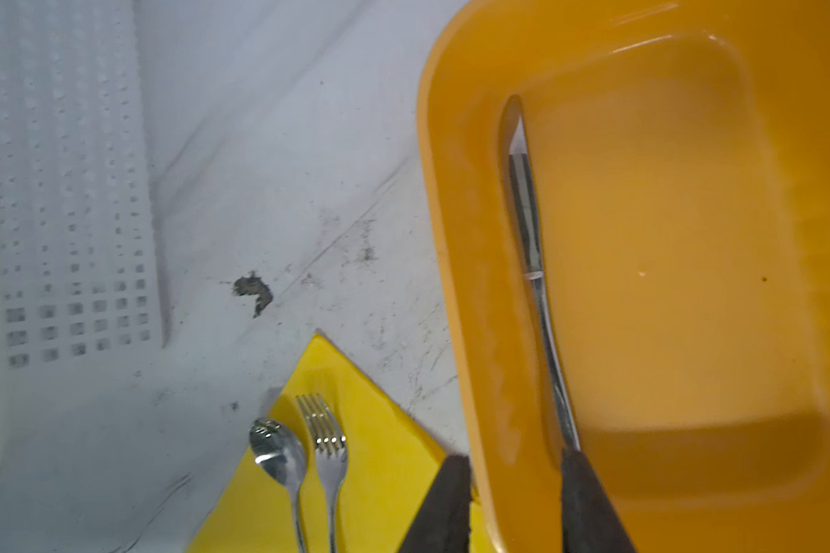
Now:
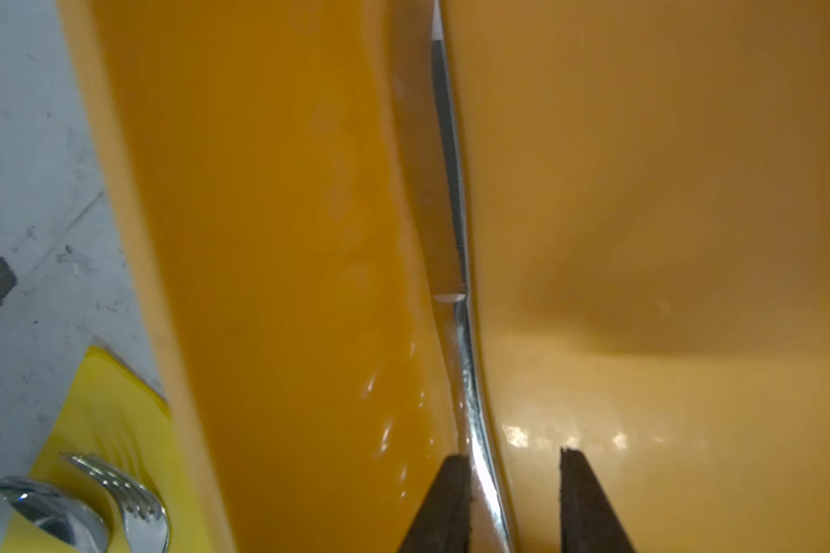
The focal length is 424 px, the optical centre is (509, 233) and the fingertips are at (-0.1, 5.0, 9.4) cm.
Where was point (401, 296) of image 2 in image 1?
[506, 275]
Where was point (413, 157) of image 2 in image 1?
[511, 204]
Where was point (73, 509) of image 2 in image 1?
[290, 445]
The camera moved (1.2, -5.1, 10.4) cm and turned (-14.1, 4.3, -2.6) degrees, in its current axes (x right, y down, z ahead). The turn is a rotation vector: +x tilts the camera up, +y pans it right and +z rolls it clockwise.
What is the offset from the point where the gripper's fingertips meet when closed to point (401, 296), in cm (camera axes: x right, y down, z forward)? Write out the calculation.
Same point in image 1: (506, 275)
Lens distortion: small
Corrected for the turn = (506, 275) rotated by (14.1, -4.3, 2.6) degrees = (474, 169)
Shift in y = 169 − 296 = -127 px
Pixels from centre = 169 − 233 = -64 px
Depth = (focal length × move down − pixels from centre × move ahead) ÷ shift = (424 × (-5.1) − (-64) × 10.4) ÷ (-127) = (-2162.4 − (-665.6)) ÷ (-127) = -1496.8 ÷ (-127) = 11.8 cm
Right of the camera = (x − centre x) × depth ÷ focal length = (401 − 509) × 11.8 ÷ 424 = -3.0 cm
Down from the camera = (y − centre y) × depth ÷ focal length = (296 − 233) × 11.8 ÷ 424 = 1.8 cm
From the fingertips = (right, down, depth) − fingertips = (-3.0, 1.8, 11.8) − (-0.1, 5.0, 9.4) = (-2.9, -3.2, 2.4) cm
Between the fingers? no
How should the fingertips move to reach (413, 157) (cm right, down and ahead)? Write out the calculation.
Same point in image 1: (511, 204)
Lens distortion: small
Corrected for the turn = (511, 204) rotated by (14.1, -4.3, 2.6) degrees = (482, 94)
Shift in x = 482 − 413 = 69 px
Pixels from centre = 482 − 509 = -27 px
Depth = (focal length × move right − pixels from centre × move ahead) ÷ shift = (424 × 1.2 − (-27) × 10.4) ÷ 69 = (508.8 − (-280.8)) ÷ 69 = 789.6 ÷ 69 = 11.4 cm
Right of the camera = (x − centre x) × depth ÷ focal length = (413 − 509) × 11.4 ÷ 424 = -2.6 cm
Down from the camera = (y − centre y) × depth ÷ focal length = (157 − 233) × 11.4 ÷ 424 = -2.0 cm
From the fingertips = (right, down, depth) − fingertips = (-2.6, -2.0, 11.4) − (-0.1, 5.0, 9.4) = (-2.5, -7.0, 2.0) cm
Between the fingers? no
